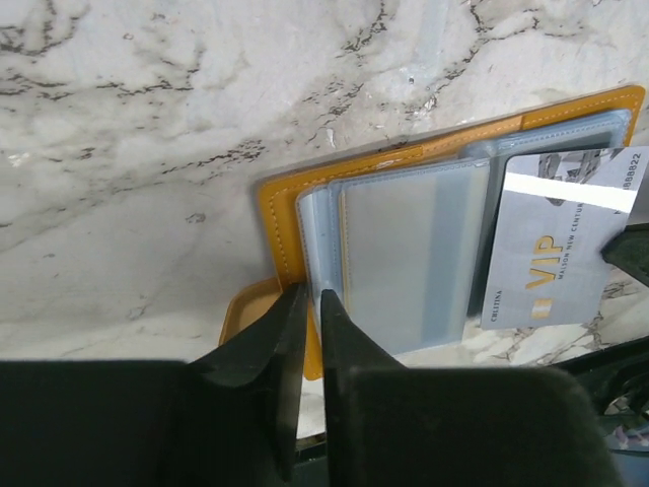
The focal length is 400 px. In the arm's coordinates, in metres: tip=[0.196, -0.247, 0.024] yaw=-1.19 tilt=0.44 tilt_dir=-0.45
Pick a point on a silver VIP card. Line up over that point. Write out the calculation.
Silver VIP card: at (566, 202)
Going straight down, the gripper lands at: (308, 294)
Offset right in the image ≈ 0.104 m
Offset up in the image ≈ 0.027 m
Image right, in the arm's axes = (cos(yaw), sin(yaw)) = (cos(-1.19), sin(-1.19)) = (0.372, -0.928)
Image up, in the arm's axes = (-sin(yaw), cos(yaw)) = (0.928, 0.372)
Move = offset right × image right + offset up × image up = 0.104 × (0.372, -0.928) + 0.027 × (0.928, 0.372) = (0.064, -0.086) m
Target = tip + move = (0.196, -0.247) + (0.064, -0.086) = (0.260, -0.333) m
Length of the move = √(0.064² + (-0.086)²) = 0.107 m
Lined up before moving (within 0.02 m)? 0.107 ≥ 0.02, so no
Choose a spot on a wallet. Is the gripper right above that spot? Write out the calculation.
Wallet: at (280, 192)
Going straight down, the gripper lands at: (308, 294)
Offset right in the image ≈ -0.006 m
Offset up in the image ≈ 0.042 m
Image right, in the arm's axes = (cos(yaw), sin(yaw)) = (cos(-1.19), sin(-1.19)) = (0.372, -0.928)
Image up, in the arm's axes = (-sin(yaw), cos(yaw)) = (0.928, 0.372)
Move = offset right × image right + offset up × image up = -0.006 × (0.372, -0.928) + 0.042 × (0.928, 0.372) = (0.037, 0.021) m
Target = tip + move = (0.196, -0.247) + (0.037, 0.021) = (0.233, -0.226) m
Length of the move = √(0.037² + 0.021²) = 0.043 m
Lined up (within 0.02 m)? 0.043 ≥ 0.02, so no
